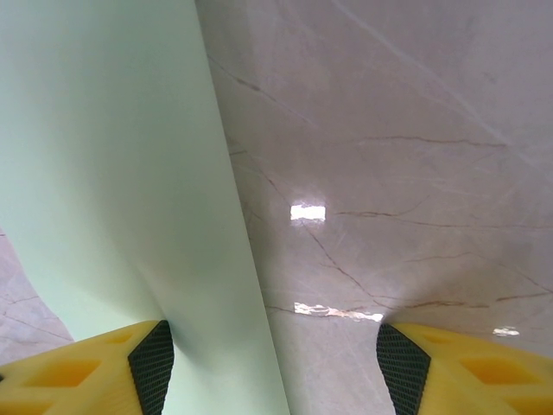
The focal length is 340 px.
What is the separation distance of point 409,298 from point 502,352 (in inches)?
0.80

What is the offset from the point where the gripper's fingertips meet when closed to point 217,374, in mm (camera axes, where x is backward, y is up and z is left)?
(-12, -16, 19)

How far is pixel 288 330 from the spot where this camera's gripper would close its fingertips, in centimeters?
0.7

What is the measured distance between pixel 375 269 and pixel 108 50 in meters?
0.07

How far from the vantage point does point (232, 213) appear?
3.10 inches

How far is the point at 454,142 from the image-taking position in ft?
0.20

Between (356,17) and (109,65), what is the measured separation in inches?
1.87

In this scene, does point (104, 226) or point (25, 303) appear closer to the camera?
point (104, 226)

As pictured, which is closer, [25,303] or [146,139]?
[146,139]

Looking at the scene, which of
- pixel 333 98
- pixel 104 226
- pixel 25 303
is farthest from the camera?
pixel 25 303

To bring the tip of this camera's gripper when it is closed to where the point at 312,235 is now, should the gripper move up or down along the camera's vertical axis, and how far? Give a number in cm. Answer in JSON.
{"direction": "up", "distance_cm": 2.9}

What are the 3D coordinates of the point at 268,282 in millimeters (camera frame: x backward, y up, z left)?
(-91, -20, 1)

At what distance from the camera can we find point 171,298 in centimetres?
9.4

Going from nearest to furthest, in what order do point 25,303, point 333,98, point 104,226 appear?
point 333,98 → point 104,226 → point 25,303

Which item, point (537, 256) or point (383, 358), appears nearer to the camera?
point (537, 256)

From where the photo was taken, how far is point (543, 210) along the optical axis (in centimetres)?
6.3

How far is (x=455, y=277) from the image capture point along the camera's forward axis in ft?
0.25

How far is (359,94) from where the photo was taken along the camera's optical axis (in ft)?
0.20

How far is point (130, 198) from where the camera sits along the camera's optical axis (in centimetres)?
8.2

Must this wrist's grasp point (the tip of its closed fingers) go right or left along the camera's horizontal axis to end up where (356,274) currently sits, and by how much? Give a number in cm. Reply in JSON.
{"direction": "right", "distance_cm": 1.9}

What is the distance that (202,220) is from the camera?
8.0 cm

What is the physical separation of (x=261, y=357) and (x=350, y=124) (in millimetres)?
75

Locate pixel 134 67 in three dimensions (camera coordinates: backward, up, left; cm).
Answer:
(-6.6, 2.8, 2.7)

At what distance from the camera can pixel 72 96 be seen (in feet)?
0.24

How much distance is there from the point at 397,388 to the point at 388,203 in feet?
0.16

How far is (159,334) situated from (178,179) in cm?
4.0

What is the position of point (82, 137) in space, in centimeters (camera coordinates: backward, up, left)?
(-7.7, 1.6, 4.4)
